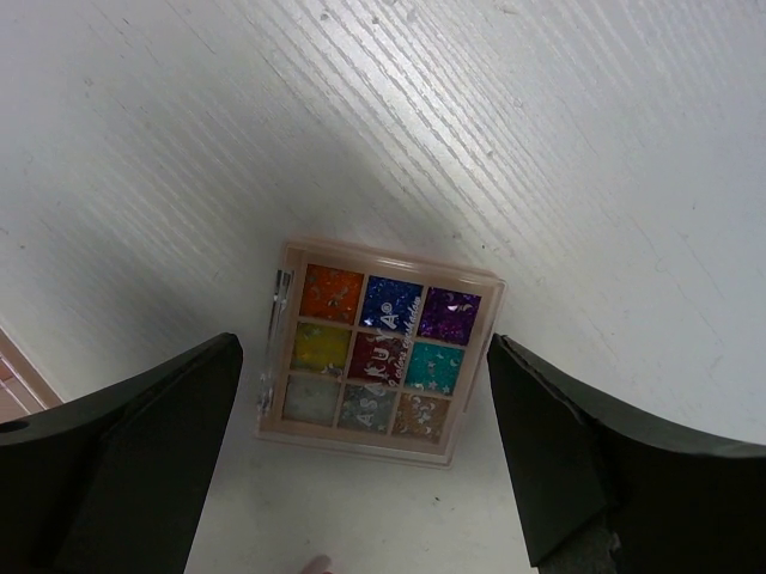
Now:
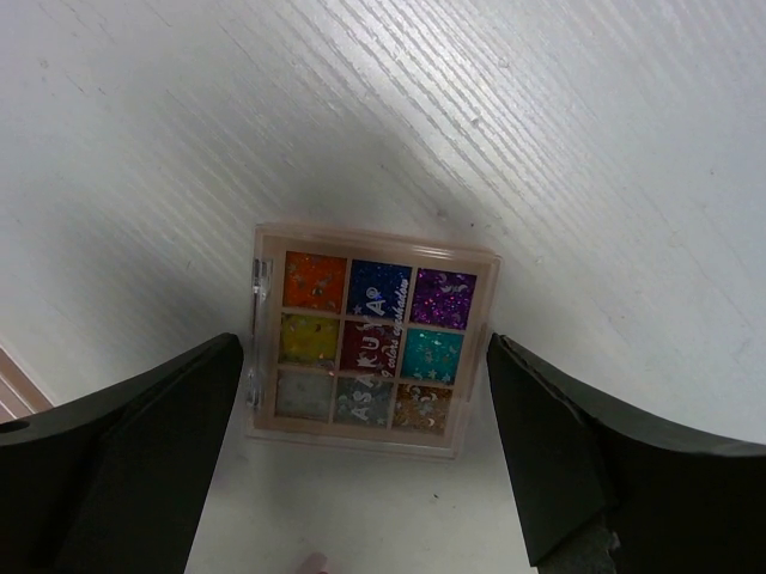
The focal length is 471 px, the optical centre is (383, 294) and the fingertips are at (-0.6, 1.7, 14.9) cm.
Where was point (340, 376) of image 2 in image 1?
[347, 384]
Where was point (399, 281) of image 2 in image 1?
[411, 298]
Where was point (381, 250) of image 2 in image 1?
[396, 268]
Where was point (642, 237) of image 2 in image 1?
[632, 262]
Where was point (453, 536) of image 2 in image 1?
[448, 537]
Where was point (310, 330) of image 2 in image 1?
[323, 339]
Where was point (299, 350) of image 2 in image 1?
[311, 358]
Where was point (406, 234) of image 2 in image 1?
[421, 254]
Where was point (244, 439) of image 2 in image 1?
[251, 440]
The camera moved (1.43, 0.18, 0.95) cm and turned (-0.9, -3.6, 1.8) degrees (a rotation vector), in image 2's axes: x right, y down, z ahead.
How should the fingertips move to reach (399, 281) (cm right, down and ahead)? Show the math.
In image 1: (411, 298)
Lens distortion: small
Without the rotation = (411, 298) rotated by (0.9, 3.6, -1.8) degrees = (441, 289)
Parallax in x = 441 − 399 = 42 px
Pixels from centre = 441 − 383 = 58 px
Depth = (focal length × move right − pixels from centre × move ahead) ÷ parallax = (471 × 1.43 − 58 × 0.95) ÷ 42 = (673.53 − 55.1) ÷ 42 = 618.43 ÷ 42 = 14.7 cm
Right of the camera = (x − centre x) × depth ÷ focal length = (399 − 383) × 14.7 ÷ 471 = 0.5 cm
Down from the camera = (y − centre y) × depth ÷ focal length = (281 − 294) × 14.7 ÷ 471 = -0.4 cm
Offset = (right, down, depth) − fingertips = (0.5, -0.4, 14.7) − (-0.6, 1.7, 14.9) = (1.1, -2.1, -0.2) cm
Between the fingers? maybe
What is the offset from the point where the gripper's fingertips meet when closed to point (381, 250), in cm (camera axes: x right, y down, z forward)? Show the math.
In image 1: (396, 268)
Lens distortion: small
Without the rotation = (396, 268) rotated by (0.9, 3.6, -1.8) degrees = (425, 260)
Parallax in x = 425 − 381 = 44 px
Pixels from centre = 425 − 383 = 42 px
Depth = (focal length × move right − pixels from centre × move ahead) ÷ parallax = (471 × 1.43 − 42 × 0.95) ÷ 44 = (673.53 − 39.9) ÷ 44 = 633.63 ÷ 44 = 14.4 cm
Right of the camera = (x − centre x) × depth ÷ focal length = (381 − 383) × 14.4 ÷ 471 = -0.1 cm
Down from the camera = (y − centre y) × depth ÷ focal length = (250 − 294) × 14.4 ÷ 471 = -1.3 cm
Offset = (right, down, depth) − fingertips = (-0.1, -1.3, 14.4) − (-0.6, 1.7, 14.9) = (0.5, -3.0, -0.5) cm
Between the fingers? no
